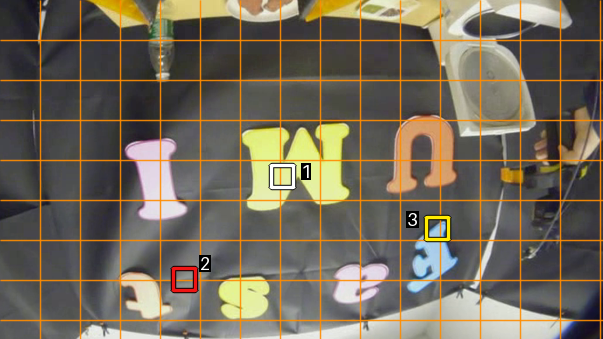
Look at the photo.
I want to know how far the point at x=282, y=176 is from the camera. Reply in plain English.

The range from the camera to the point at x=282, y=176 is 96.5 centimeters.

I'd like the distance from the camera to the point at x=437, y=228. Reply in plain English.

The z-distance from the camera to the point at x=437, y=228 is 109.5 centimeters.

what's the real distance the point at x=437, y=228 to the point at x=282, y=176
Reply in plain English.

The point at x=282, y=176 lies at a distance from the point at x=437, y=228 of about 72.8 centimeters.

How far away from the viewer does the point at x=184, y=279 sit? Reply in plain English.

From the lens, the point at x=184, y=279 is about 96.7 centimeters away.

